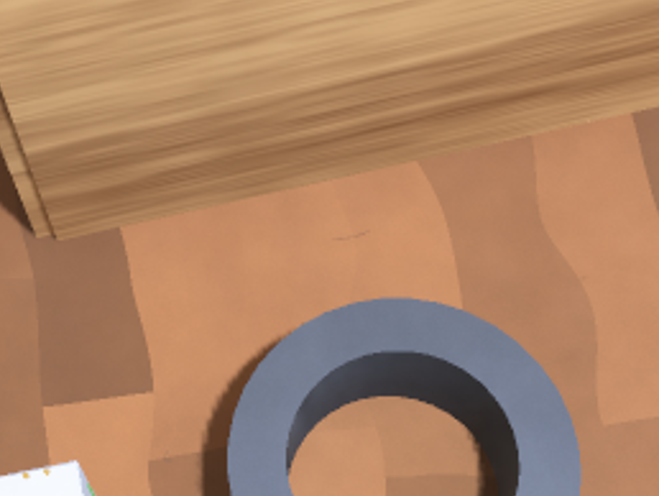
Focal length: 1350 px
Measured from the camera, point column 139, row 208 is 52.4cm away.
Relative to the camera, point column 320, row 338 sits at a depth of 46.5cm.
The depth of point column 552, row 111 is 54.2cm.
